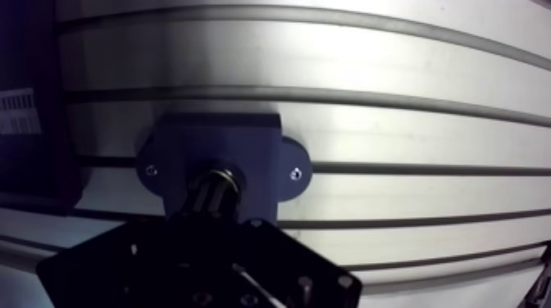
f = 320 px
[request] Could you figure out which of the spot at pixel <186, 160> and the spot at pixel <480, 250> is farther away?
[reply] The more distant is the spot at pixel <480, 250>.
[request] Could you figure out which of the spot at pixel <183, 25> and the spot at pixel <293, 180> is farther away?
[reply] The more distant is the spot at pixel <293, 180>.
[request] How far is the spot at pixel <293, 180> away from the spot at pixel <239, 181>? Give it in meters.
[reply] I'd say 0.041 m.
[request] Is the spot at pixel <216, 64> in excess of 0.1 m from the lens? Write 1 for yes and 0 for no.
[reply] 1
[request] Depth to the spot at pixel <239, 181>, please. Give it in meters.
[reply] It's 0.182 m away.
